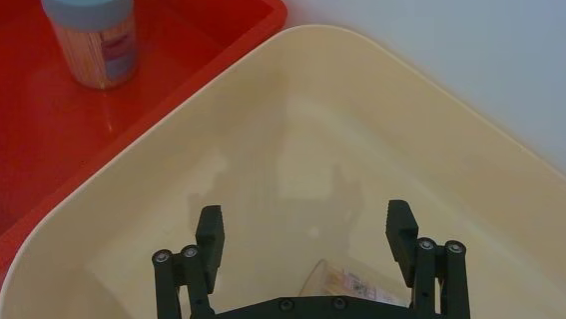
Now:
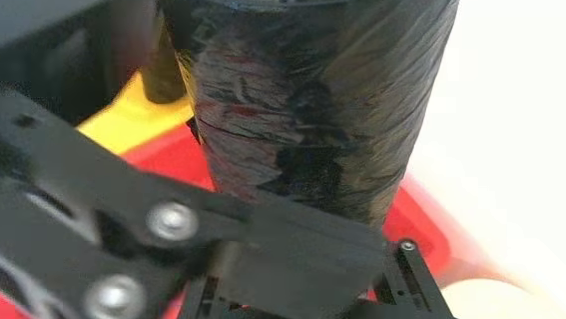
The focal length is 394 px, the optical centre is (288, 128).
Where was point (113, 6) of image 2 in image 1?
out of view
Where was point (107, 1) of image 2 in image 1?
out of view
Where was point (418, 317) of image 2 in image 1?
on the gripper
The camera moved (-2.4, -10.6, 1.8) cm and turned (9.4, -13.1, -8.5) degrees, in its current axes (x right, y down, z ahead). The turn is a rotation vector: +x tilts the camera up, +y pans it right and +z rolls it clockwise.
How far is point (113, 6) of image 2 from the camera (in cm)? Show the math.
In image 1: out of view, so can't triangulate
Depth ~ 9.2 cm
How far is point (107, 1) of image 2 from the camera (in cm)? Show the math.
In image 1: out of view, so can't triangulate
Depth ~ 8.9 cm
